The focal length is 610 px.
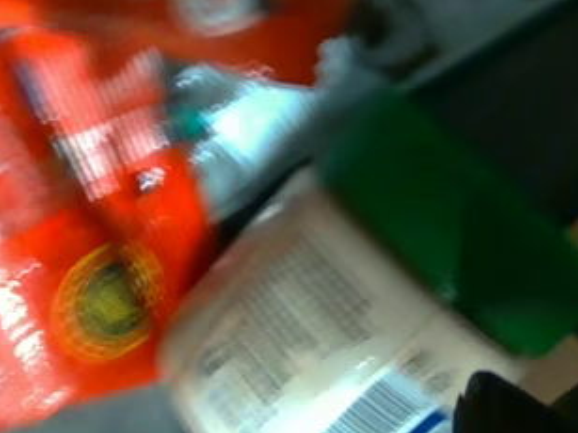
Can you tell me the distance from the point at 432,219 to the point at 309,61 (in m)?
0.038

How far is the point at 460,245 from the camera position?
117 millimetres

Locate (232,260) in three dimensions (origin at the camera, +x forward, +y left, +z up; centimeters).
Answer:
(13.9, 1.3, -1.0)

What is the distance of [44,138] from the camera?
13.1 cm

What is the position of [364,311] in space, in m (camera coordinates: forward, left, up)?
(0.118, -0.014, -0.018)

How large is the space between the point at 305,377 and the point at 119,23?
75 mm

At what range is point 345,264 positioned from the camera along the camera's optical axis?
0.120 metres

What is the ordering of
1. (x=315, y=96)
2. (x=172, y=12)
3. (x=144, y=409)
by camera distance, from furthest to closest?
(x=144, y=409) > (x=315, y=96) > (x=172, y=12)

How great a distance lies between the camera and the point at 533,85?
162 millimetres

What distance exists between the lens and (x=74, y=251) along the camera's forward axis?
139mm

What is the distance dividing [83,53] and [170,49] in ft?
0.103

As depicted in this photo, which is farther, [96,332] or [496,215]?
[96,332]

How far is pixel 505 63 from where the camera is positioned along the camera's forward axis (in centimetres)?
15.9

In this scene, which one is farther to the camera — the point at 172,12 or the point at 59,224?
the point at 59,224

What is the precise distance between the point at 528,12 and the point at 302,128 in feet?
0.200

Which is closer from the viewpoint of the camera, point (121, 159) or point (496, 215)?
point (496, 215)

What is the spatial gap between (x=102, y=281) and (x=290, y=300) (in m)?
0.050

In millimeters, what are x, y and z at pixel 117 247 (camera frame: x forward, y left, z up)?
(146, 42, -8)

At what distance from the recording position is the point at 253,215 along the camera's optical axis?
16.5 cm

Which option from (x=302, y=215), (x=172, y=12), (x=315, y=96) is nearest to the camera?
(x=172, y=12)

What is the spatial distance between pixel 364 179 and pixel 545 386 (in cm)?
6.8

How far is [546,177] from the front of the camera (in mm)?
170

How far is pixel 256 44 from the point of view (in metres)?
0.103
